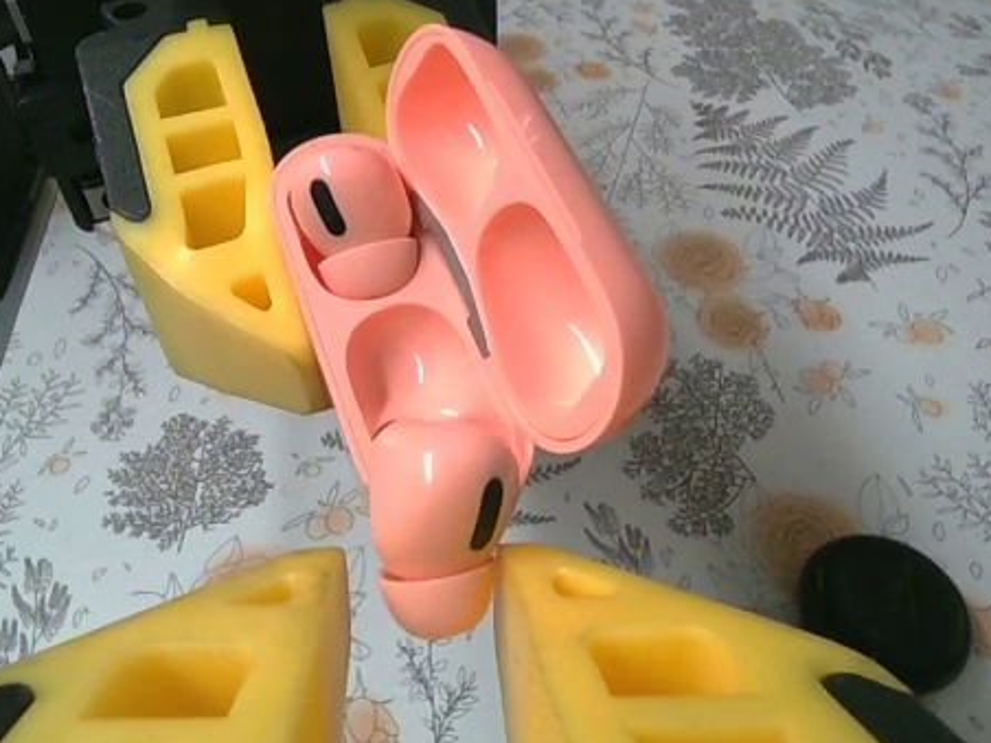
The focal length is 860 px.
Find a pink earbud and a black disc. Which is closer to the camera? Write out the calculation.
Pink earbud: pixel (349, 204), depth ≈ 11.2 cm
Black disc: pixel (871, 595), depth ≈ 26.3 cm
Compare the depths: 11.2 < 26.3
Closer: pink earbud
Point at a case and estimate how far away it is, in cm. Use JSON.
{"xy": [481, 343], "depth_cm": 10.5}
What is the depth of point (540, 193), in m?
0.095
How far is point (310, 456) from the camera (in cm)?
33.3
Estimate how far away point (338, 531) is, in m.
0.308
